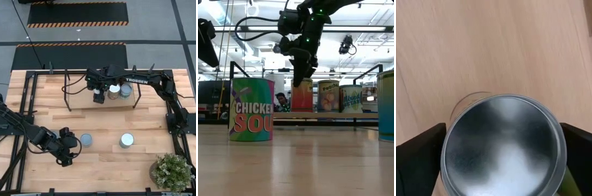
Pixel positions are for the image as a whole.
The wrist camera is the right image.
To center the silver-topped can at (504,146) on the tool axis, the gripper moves 1 mm to the left and 3 mm down.
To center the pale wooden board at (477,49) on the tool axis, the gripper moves 21 mm to the left and 40 mm up.
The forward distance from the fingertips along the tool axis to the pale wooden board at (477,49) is 96 mm.
